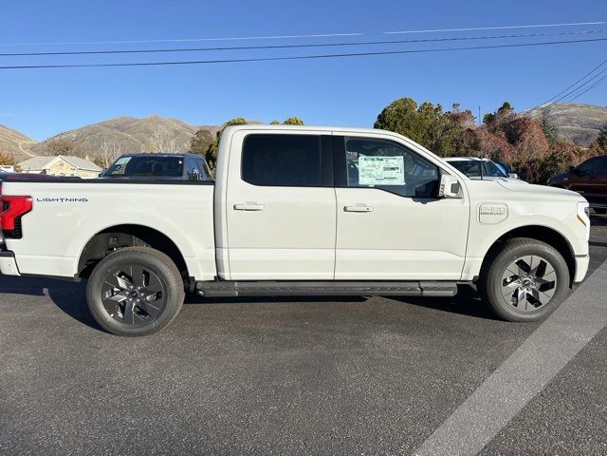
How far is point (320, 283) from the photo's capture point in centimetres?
430

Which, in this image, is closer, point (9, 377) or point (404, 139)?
point (9, 377)

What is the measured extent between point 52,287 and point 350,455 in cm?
508

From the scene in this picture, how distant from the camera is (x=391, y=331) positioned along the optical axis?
4.42 m

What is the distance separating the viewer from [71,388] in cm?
333

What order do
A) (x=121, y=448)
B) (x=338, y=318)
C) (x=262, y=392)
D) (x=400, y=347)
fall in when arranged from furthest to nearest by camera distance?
(x=338, y=318) > (x=400, y=347) > (x=262, y=392) > (x=121, y=448)

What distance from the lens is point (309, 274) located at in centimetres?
428

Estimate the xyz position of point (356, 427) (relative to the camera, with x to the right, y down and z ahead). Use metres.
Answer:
(0.33, 1.27, 2.81)

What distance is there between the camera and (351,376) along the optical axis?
11.4 ft

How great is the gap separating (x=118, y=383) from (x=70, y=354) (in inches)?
31.7

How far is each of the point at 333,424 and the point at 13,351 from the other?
3.00 m

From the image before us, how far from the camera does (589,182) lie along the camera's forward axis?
11836 mm

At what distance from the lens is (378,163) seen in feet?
14.3

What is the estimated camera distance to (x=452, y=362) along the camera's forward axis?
371cm

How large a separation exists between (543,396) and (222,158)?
331 cm

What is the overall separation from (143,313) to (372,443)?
2612 millimetres

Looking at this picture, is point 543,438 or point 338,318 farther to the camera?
point 338,318

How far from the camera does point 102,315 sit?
4.23 metres

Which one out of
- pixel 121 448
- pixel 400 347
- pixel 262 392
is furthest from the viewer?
pixel 400 347

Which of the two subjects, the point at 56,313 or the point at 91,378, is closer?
the point at 91,378

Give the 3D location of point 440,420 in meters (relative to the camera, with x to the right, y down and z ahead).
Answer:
(0.89, 1.25, 2.89)

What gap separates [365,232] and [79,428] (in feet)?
9.03

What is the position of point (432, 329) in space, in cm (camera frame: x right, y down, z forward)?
(131, 102, 447)
